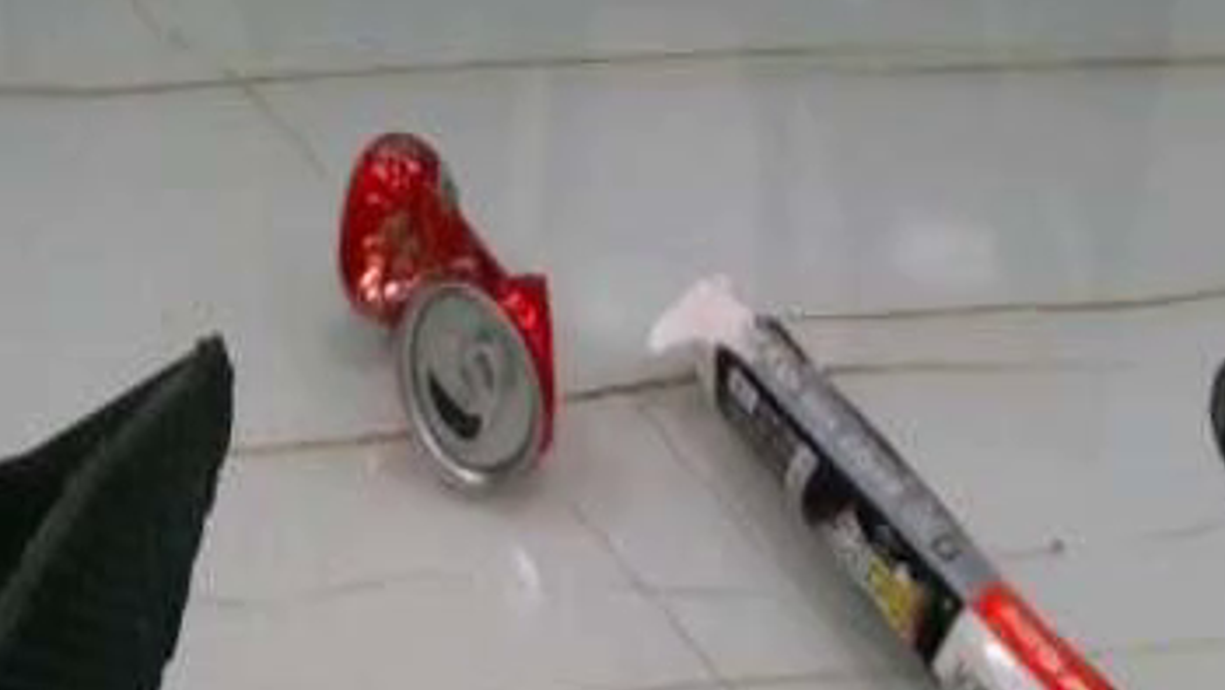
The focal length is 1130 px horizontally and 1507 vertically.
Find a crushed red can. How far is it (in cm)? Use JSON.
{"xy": [474, 323], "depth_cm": 36.0}
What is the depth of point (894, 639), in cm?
32.7
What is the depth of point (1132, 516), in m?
0.361
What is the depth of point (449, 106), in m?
0.606
